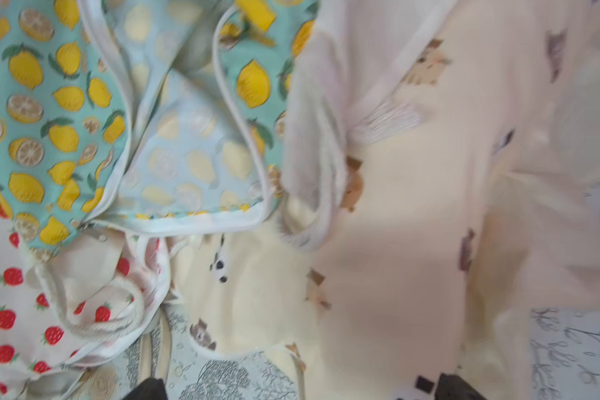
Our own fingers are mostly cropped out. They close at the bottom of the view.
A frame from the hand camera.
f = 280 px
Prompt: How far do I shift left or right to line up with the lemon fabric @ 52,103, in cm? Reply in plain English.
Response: 20.6 centimetres to the left, more or less.

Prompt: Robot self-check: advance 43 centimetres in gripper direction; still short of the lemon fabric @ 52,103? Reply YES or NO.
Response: NO

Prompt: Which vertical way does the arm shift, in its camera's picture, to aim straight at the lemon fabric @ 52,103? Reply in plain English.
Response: Looks like up.

